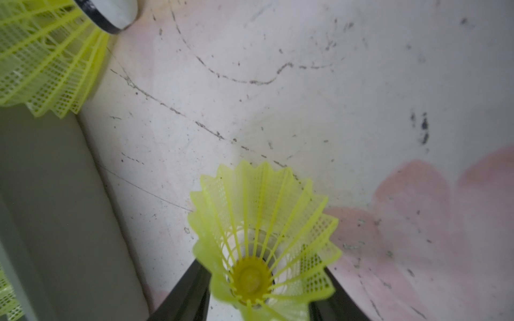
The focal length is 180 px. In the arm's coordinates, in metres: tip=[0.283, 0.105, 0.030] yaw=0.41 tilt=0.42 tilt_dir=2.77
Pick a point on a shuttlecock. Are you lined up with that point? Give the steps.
Shuttlecock: pixel (54, 34)
Where the gripper would land: (259, 250)
Error right in the image: about -0.097 m
Error up in the image: about 0.105 m
Image right, in the arm's axes = (cos(yaw), sin(yaw)) = (cos(0.41), sin(0.41)) = (0.917, 0.399)
Image up, in the arm's axes = (-sin(yaw), cos(yaw)) = (-0.399, 0.917)
Move = error right * image right + error up * image up = -0.097 * (0.917, 0.399) + 0.105 * (-0.399, 0.917) = (-0.131, 0.058) m
Target = tip + move = (0.283, 0.105) + (-0.131, 0.058) = (0.152, 0.163) m
Distance to move = sqrt((-0.131)^2 + 0.058^2) = 0.143 m
Lined up (within 0.02 m)? 0.143 >= 0.02, so no
